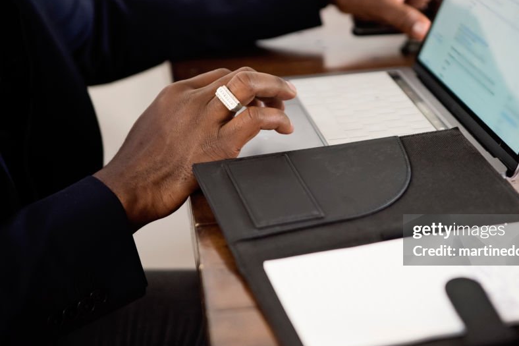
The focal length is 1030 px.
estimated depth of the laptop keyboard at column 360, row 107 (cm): 88
